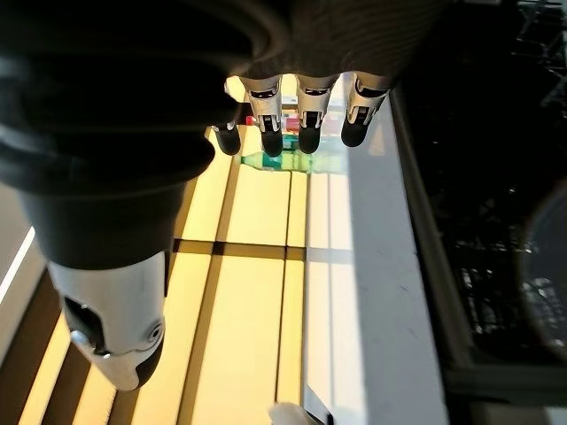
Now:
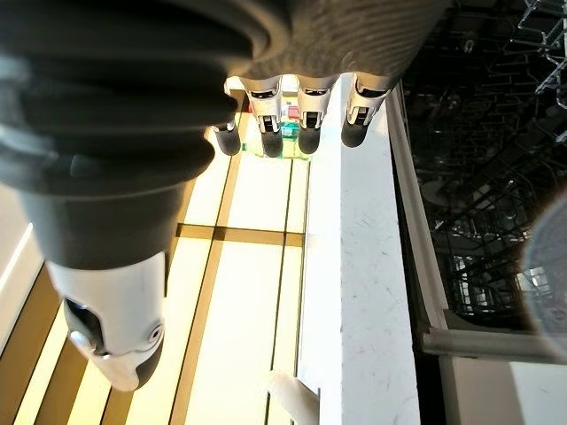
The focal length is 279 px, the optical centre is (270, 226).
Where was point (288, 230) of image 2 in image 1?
[289, 244]
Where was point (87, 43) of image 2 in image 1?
on the gripper
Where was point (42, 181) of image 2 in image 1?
on the gripper
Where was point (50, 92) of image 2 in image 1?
on the gripper
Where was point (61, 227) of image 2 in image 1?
on the gripper
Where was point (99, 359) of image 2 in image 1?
on the gripper
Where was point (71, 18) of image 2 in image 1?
on the gripper
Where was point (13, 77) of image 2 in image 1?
on the gripper
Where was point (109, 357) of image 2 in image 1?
on the gripper
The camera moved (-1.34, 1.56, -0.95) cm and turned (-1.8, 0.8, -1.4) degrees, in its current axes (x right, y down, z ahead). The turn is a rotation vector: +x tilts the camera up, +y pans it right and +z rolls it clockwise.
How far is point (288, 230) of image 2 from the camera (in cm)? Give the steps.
Match in image 1: (289, 244)
Lens distortion: small
Corrected for the turn = (289, 244) rotated by (1.8, -0.8, 1.4) degrees = (285, 236)
Parallax in y = 236 - 230 = 6 px, too small to triangulate
Depth ≈ 87.7 cm
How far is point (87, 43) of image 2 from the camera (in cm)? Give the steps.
Match in image 1: it moves with the camera, so can't triangulate
Depth ≈ 4.8 cm
